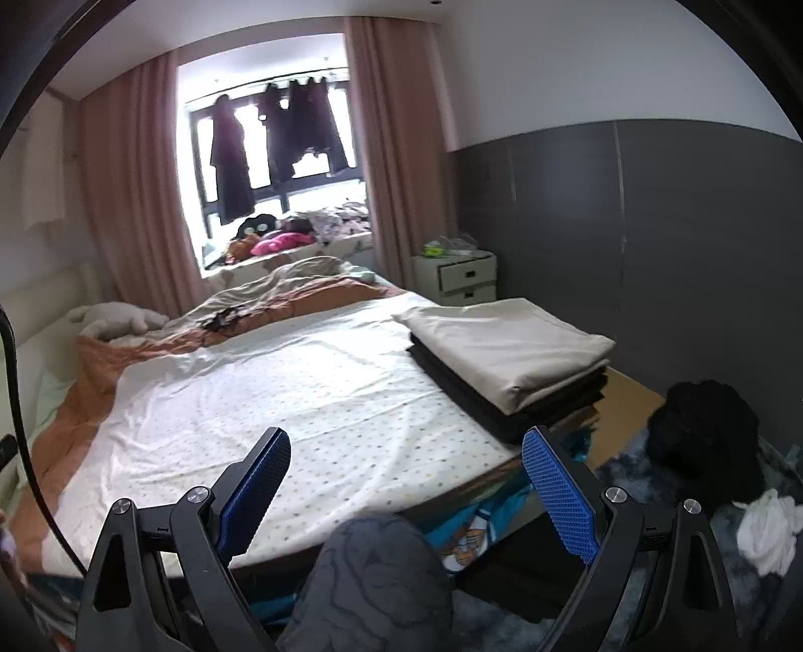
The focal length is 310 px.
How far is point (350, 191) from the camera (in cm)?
272.9
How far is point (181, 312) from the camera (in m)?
1.652
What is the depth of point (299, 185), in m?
2.491
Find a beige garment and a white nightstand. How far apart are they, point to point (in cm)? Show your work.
Beige garment: at (514, 351), depth ≈ 52.4 cm
White nightstand: at (447, 279), depth ≈ 181.3 cm
Difference in the image plane ≈ 41.3 cm
Depth difference = 181.3 − 52.4 = 128.9 cm
Distance = √(difference in the image plane² + depth difference²) = √(41.3² + 128.9²) = 135.4 cm
